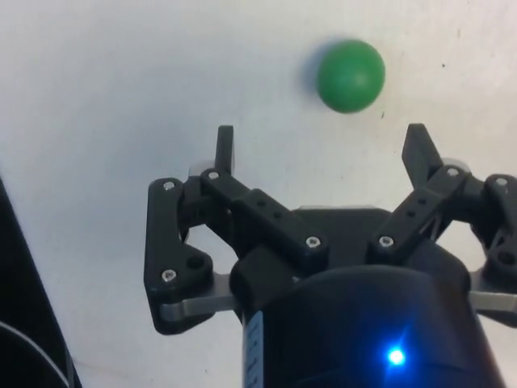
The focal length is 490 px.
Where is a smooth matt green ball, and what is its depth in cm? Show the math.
Location: (350, 73)
Edges: (351, 40), (351, 112)
Span in the image = 112 − 40 = 72 px
True span ≈ 4.3 cm
Distance = focal length × true span ÷ span in the image = 490 × 4.3 ÷ 72 = 29.3 cm
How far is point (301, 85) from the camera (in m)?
0.340
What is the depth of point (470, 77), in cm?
33.1
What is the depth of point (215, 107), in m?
0.354
